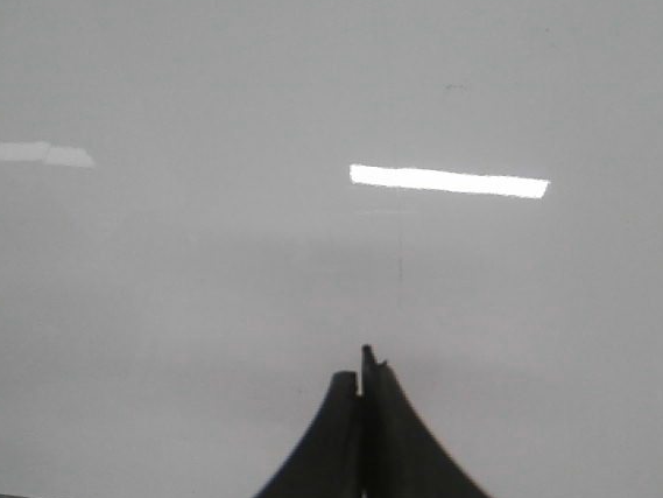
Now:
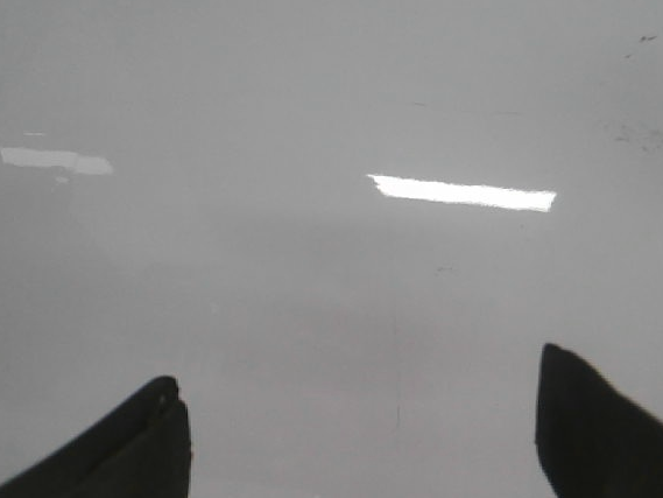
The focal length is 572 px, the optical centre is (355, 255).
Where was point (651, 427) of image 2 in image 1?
on the gripper
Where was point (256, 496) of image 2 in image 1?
[230, 361]
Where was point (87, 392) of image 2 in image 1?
[23, 246]
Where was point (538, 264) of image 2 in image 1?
[567, 72]
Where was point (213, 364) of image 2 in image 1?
[175, 208]
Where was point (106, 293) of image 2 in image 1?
[44, 127]
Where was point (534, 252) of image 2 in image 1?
[561, 58]
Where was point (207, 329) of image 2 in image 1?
[167, 166]
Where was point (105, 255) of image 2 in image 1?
[42, 83]
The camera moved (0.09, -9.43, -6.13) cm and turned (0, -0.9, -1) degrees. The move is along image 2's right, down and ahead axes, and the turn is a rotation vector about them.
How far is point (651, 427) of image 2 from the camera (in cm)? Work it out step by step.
Same point in image 1: it moves with the camera, so can't triangulate
Depth by eye: about 8.7 cm
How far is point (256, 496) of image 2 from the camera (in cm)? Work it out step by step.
Same point in image 1: (230, 361)
Lens distortion: small
Without the rotation = (230, 361) rotated by (0, 0.9, 1) degrees = (238, 359)
Parallax in y = 359 - 496 = -137 px
Pixels from centre = 359 - 255 = 104 px
Depth = (focal length * move down - pixels from centre * move ahead) / parallax = (572 * (-9.43) - 104 * (-6.13)) / (-137) = (-5393.96 - (-637.52)) / (-137) = -4756.44 / (-137) = 34.7 cm
